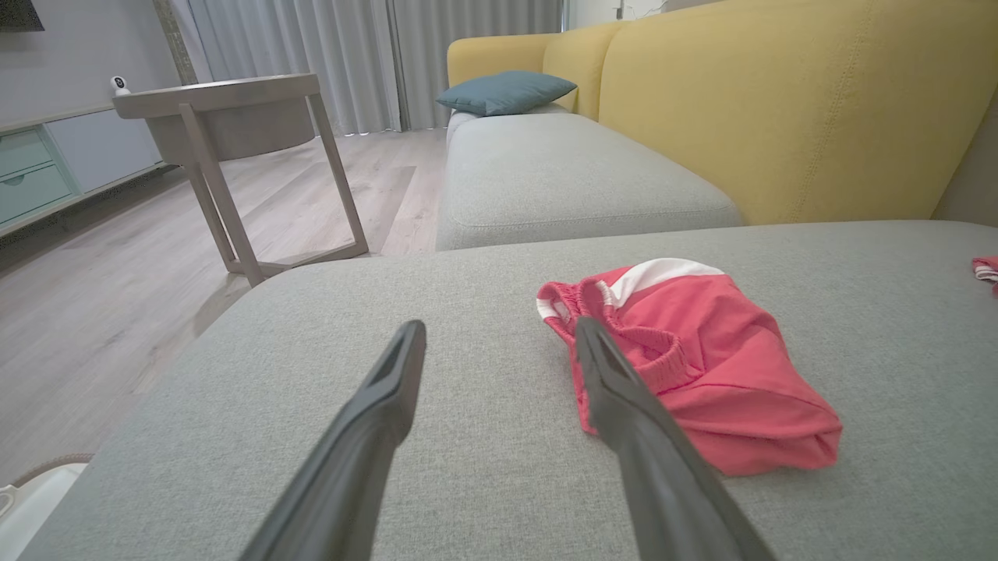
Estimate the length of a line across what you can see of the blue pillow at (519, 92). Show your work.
True size ~ 64.7 cm
Edge pixels: (437, 98), (576, 88)
Size in the image = sqrt((576 - 437)**2 + (98 - 88)**2) = 139 px
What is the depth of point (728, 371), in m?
0.216
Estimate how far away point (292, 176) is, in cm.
231.3
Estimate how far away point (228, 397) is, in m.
0.292
